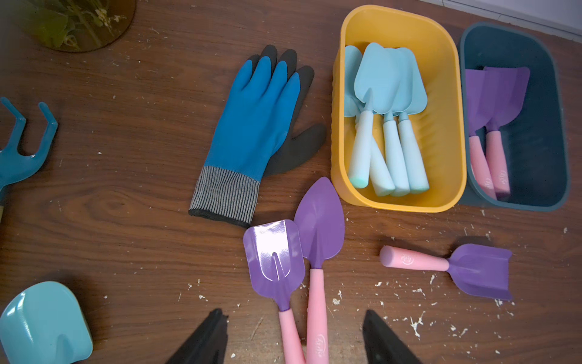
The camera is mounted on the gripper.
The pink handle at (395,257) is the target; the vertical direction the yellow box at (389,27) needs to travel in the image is down.
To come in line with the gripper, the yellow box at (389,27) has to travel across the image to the left.
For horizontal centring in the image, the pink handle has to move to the left.
